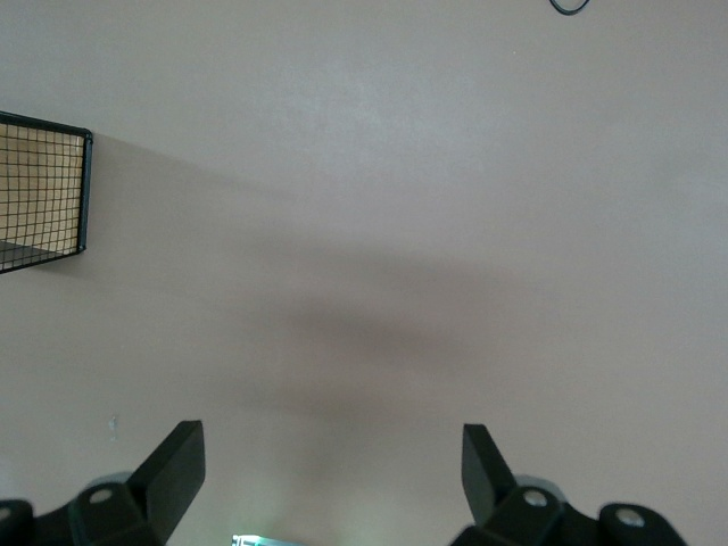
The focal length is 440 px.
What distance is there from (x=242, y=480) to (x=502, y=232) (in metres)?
0.52

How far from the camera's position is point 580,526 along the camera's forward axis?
101mm

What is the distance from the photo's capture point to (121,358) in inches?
24.12

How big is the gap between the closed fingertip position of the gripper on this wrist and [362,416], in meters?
0.49

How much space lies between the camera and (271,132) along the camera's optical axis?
1.786 feet

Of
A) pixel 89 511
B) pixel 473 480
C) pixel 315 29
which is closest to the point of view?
pixel 89 511

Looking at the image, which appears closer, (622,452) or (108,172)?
(108,172)

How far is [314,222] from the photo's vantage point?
0.57 metres

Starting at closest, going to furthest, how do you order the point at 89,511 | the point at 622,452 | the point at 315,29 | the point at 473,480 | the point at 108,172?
the point at 89,511
the point at 473,480
the point at 315,29
the point at 108,172
the point at 622,452

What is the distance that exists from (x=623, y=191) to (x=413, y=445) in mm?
446

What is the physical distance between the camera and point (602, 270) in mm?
578

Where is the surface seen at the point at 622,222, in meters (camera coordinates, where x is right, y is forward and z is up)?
(0.330, 0.564, 0.068)

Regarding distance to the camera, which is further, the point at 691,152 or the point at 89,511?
the point at 691,152

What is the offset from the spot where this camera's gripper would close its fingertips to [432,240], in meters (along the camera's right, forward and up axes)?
(0.096, 0.408, 0.104)

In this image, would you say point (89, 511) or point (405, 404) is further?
point (405, 404)

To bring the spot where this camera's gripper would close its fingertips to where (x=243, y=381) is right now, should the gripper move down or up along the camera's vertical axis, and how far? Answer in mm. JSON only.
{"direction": "down", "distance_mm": 91}

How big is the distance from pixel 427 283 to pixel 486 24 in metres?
0.32

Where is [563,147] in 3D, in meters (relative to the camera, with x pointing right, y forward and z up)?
(0.245, 0.545, 0.159)

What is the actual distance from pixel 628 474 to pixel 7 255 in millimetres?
863

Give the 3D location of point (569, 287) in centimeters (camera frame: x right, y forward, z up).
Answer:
(27.0, 58.4, -1.6)

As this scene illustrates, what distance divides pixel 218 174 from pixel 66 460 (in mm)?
488

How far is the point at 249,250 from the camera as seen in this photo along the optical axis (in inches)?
22.72

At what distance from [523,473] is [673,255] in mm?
370

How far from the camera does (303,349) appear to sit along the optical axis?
606 mm

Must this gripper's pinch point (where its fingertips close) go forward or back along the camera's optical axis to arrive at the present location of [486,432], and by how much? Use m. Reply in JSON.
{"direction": "back", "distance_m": 0.027}

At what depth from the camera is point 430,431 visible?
63.2cm

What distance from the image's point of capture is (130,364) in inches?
24.19
